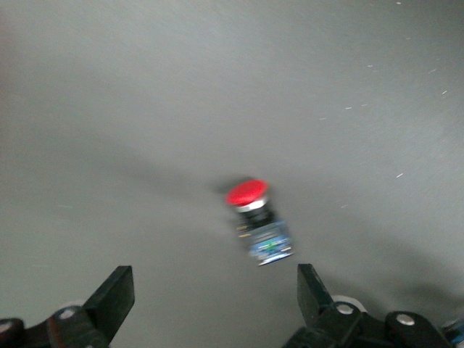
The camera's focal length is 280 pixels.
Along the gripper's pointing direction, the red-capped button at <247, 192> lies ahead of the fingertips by 97 mm.
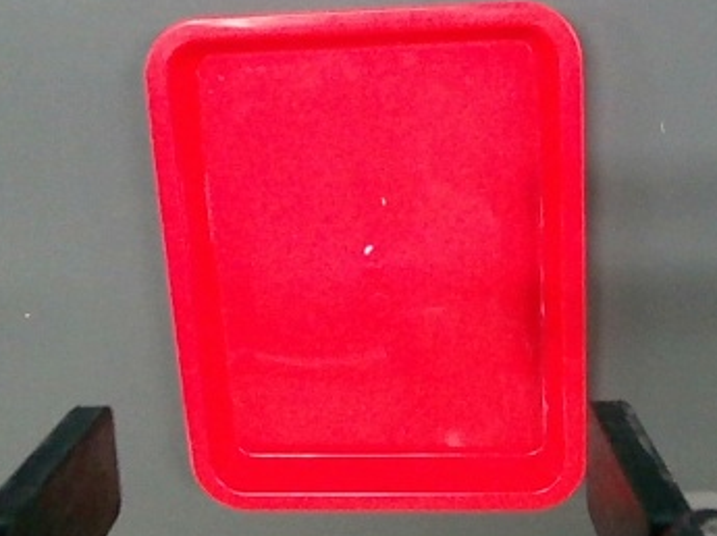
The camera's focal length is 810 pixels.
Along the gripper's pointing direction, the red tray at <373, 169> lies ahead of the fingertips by 362 mm.
